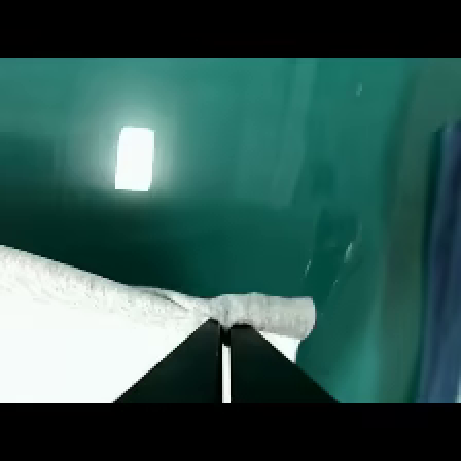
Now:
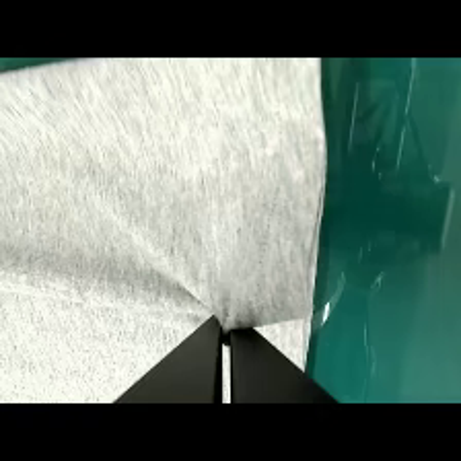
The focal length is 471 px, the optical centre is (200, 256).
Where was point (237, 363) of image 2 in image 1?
on the gripper
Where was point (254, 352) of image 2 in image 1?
on the gripper
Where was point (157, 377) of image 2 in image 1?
on the gripper
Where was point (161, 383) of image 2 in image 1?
on the gripper
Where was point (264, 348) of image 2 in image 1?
on the gripper
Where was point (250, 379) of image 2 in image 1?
on the gripper
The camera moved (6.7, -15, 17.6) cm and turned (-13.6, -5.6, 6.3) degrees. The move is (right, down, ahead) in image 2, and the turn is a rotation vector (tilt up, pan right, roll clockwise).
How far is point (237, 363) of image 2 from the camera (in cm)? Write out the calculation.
In image 1: it moves with the camera, so can't triangulate
Estimated depth ≈ 12.9 cm
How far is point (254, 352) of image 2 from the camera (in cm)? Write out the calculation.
In image 1: it moves with the camera, so can't triangulate
Estimated depth ≈ 13.0 cm
